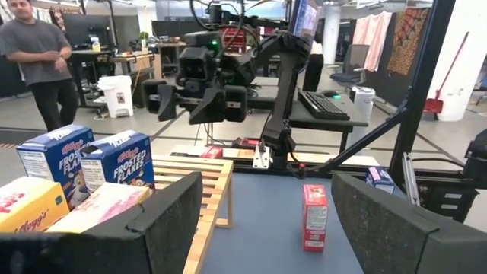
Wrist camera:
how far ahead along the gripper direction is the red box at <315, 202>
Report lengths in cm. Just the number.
29.9

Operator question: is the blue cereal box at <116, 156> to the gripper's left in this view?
yes

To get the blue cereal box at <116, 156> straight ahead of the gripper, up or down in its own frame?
down

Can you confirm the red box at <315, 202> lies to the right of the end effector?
yes

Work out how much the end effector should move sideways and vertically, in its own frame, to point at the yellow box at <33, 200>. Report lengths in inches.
left: 7.0 / down: 2.2

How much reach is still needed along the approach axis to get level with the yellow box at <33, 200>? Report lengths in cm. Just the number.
6.7

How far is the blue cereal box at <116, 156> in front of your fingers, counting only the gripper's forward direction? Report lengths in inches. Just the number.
6.1

